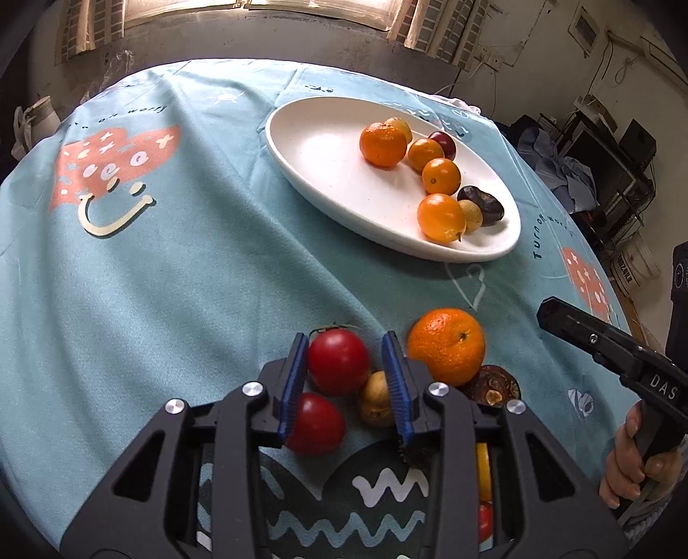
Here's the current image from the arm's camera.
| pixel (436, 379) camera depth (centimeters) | 12.2 |
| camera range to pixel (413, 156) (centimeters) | 24.3 |
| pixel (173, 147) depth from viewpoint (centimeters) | 17.5 |
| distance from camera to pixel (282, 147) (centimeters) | 19.4 |
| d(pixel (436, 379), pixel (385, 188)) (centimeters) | 16.2 |
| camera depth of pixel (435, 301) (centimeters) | 17.0 |
